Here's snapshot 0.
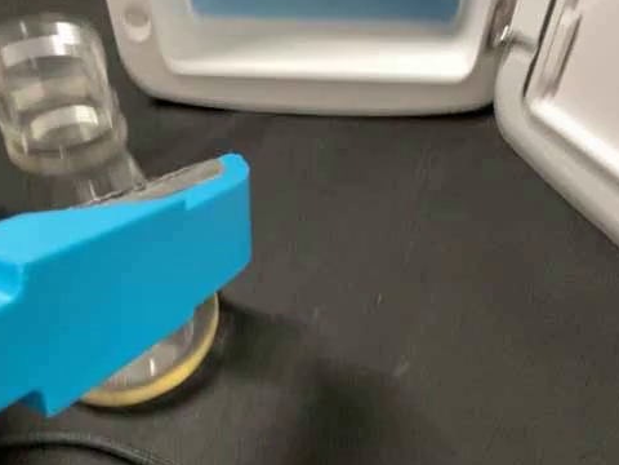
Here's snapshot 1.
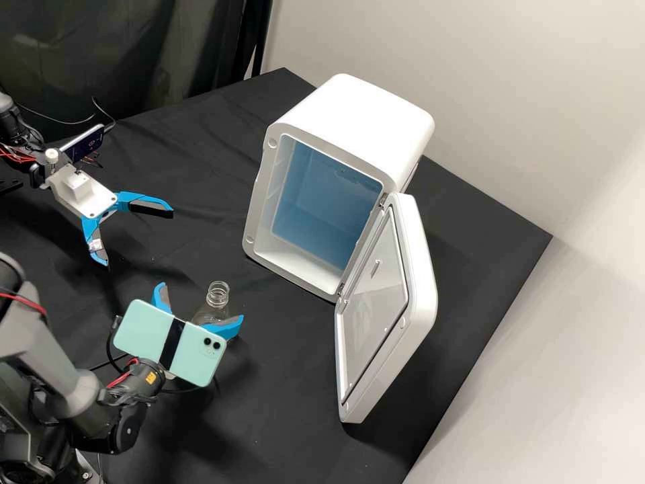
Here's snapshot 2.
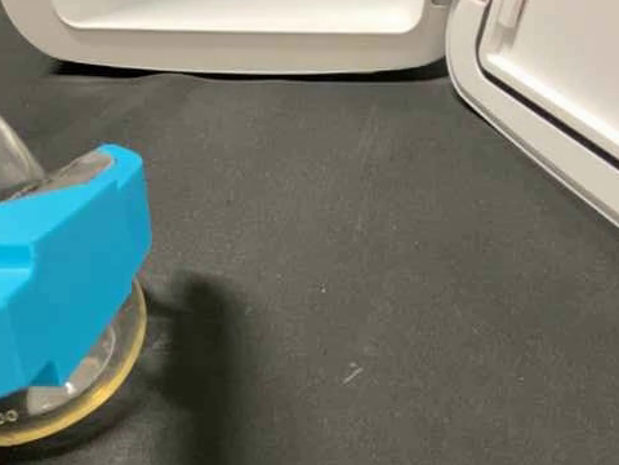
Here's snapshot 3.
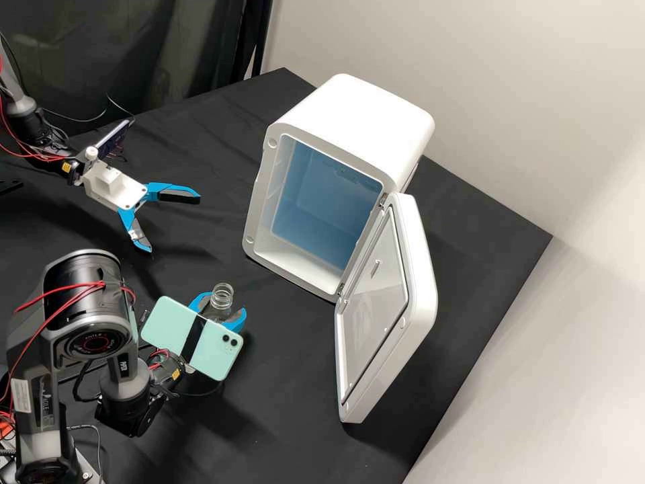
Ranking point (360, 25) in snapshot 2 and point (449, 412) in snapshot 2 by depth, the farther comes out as point (360, 25) in snapshot 2.
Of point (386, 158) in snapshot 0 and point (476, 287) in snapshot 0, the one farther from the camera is point (386, 158) in snapshot 0.
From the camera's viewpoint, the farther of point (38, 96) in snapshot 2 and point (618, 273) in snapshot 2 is point (38, 96) in snapshot 2.
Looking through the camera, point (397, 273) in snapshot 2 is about 0.26 m away.
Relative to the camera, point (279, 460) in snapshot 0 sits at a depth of 0.22 m.
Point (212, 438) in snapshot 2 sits 0.19 m from the camera.
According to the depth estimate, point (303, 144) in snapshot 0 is 0.41 m from the camera.
